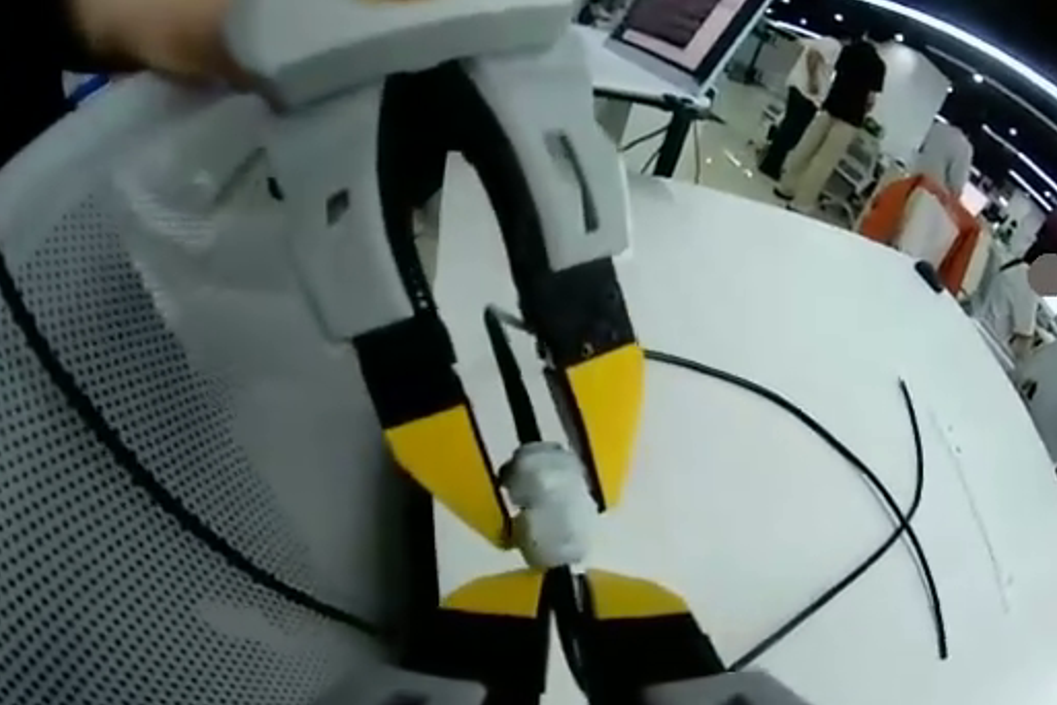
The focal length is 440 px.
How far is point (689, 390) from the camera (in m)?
0.34
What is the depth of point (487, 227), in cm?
41.4
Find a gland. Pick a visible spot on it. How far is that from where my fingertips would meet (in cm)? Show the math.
Where the fingertips would meet: pixel (583, 577), depth ≈ 12.5 cm
Gland: pixel (544, 491), depth ≈ 10.5 cm
Ahead = object depth - fingertip depth = 10.5 - 12.5 = -2.0 cm
Right of the fingertips ≈ -1.0 cm
Down from the fingertips ≈ -3.4 cm
Total distance = sqrt(ahead^2 + right^2 + down^2) = sqrt((-2.0)^2 + (-1.0)^2 + (-3.4)^2) = 4.1 cm
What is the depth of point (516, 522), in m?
0.11
